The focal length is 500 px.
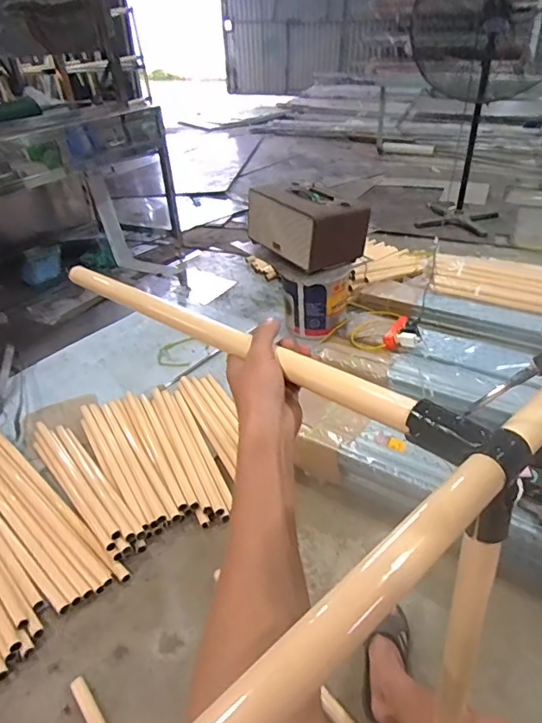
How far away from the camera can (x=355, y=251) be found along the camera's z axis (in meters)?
1.83

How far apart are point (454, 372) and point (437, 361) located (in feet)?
0.22

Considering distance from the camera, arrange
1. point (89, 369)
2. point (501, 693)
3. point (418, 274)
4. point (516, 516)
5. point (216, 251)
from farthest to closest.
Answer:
point (216, 251)
point (418, 274)
point (89, 369)
point (516, 516)
point (501, 693)

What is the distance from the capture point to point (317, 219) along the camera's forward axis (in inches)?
65.74

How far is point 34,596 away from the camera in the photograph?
3.786 feet

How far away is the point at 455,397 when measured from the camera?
1.49 metres

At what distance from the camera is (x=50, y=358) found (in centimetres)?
204.1

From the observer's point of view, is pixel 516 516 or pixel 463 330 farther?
pixel 463 330

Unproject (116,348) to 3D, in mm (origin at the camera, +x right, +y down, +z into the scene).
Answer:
(-630, -55, 2052)

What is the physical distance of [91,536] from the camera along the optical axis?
1281 mm

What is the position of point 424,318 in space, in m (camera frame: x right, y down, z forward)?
(0.632, -0.176, 2.070)

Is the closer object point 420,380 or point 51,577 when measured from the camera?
point 51,577

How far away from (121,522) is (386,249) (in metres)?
1.84

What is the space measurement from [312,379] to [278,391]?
33 mm

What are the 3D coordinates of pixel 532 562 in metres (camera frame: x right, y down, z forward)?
(0.598, 0.461, 1.148)

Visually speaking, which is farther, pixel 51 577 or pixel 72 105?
pixel 72 105

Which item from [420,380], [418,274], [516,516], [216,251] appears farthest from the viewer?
[216,251]

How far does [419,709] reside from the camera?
0.84 m

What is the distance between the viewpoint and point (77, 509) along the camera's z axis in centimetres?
135.9

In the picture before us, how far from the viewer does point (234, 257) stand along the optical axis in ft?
9.08

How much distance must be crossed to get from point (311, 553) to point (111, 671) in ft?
1.69

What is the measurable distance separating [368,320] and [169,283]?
3.728 ft

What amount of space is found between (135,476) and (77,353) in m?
0.86
